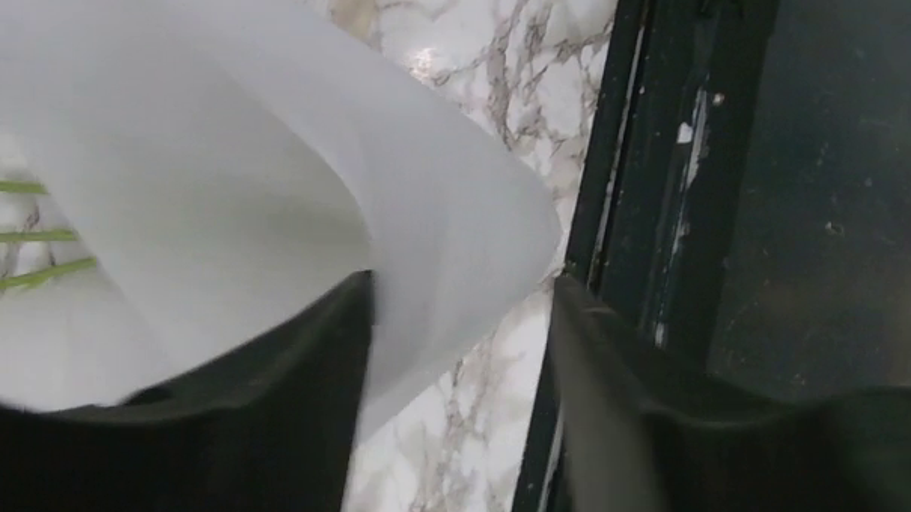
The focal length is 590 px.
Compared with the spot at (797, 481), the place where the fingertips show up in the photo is higher.
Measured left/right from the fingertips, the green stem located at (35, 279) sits 0.227 meters to the left.
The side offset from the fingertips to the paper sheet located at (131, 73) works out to 0.154 meters to the left.
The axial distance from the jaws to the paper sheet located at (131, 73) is 0.138 meters.
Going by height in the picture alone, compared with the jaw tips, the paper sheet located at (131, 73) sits higher.
